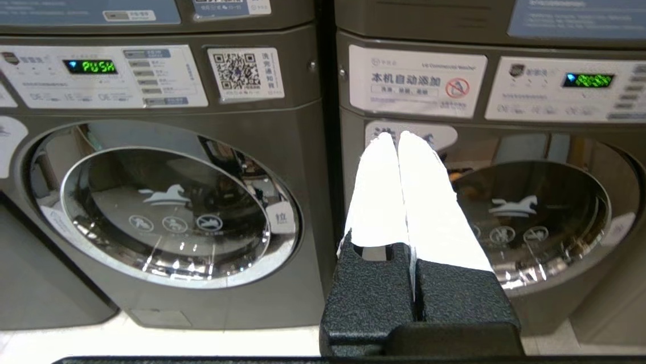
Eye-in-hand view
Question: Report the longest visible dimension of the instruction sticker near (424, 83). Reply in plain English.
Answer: At full length, the instruction sticker near (424, 83) measures close to 19.4 cm.

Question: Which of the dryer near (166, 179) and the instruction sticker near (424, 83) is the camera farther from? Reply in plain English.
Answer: Of the dryer near (166, 179) and the instruction sticker near (424, 83), the one with the larger depth is the dryer.

